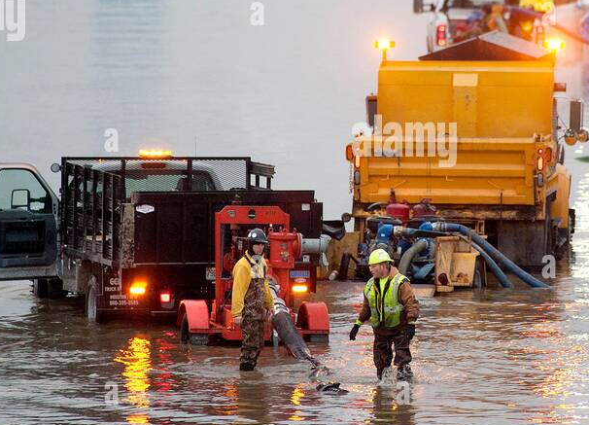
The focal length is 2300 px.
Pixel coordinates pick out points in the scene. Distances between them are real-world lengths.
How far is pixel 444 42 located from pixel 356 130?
12.1m

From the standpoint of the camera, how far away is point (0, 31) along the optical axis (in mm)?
51358

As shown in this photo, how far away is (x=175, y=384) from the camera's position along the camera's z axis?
23810 millimetres

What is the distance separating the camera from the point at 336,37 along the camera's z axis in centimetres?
4891

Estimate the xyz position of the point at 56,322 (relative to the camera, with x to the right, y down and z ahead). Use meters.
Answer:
(-2.76, 1.28, 26.98)

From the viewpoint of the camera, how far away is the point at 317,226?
1029 inches

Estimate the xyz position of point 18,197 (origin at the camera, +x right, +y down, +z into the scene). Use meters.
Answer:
(-3.89, -0.21, 32.75)

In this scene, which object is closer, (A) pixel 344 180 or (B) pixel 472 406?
(B) pixel 472 406

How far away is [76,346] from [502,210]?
5.99 m

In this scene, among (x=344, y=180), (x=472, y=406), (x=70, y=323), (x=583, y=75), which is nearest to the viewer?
(x=472, y=406)

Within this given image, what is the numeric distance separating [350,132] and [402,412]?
16309mm

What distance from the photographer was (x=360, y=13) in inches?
2045

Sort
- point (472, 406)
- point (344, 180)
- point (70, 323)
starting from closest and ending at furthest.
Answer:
point (472, 406) → point (70, 323) → point (344, 180)

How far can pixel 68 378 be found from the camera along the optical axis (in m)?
24.3

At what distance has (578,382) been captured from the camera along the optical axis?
2391 cm

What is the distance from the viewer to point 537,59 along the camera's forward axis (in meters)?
31.1

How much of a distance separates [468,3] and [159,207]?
62.9ft

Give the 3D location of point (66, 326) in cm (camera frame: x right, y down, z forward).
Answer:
(-263, 131, 2673)

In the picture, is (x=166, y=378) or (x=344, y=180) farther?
(x=344, y=180)

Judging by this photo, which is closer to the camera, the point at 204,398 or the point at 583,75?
the point at 204,398

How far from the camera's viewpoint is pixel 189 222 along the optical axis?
25713 millimetres

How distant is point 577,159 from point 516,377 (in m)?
13.2

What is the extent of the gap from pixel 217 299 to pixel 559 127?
309 inches
